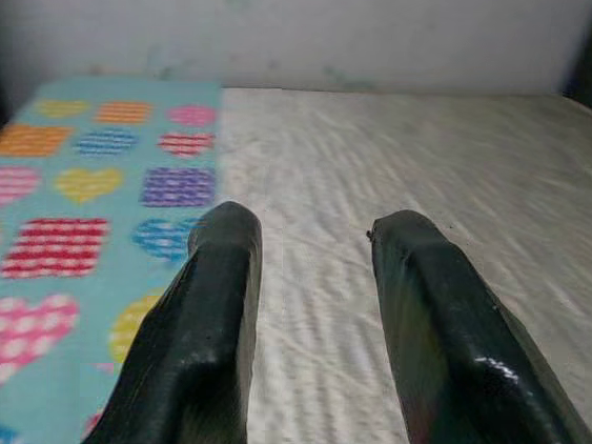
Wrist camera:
Q: At what distance from the camera does the surface at [318, 410] appear? [m] Reply in plain English.
A: The range from the camera to the surface at [318, 410] is 0.492 m.
Q: What's the camera's distance to the surface at [415, 135]? [m] Reply in plain English.
A: The z-distance from the camera to the surface at [415, 135] is 1.125 m.
Q: From the camera's point of view, is the surface at [296, 366] or the surface at [507, 140] farther away? Reply in plain English.
A: Given the surface at [507, 140] and the surface at [296, 366], the farther one from the lens is the surface at [507, 140].
Q: Check the photo: how much farther is the surface at [307, 175] than the surface at [338, 370]? [m] Reply in plain English.
A: The difference in camera distance, the surface at [307, 175] minus the surface at [338, 370], is 0.368 m.
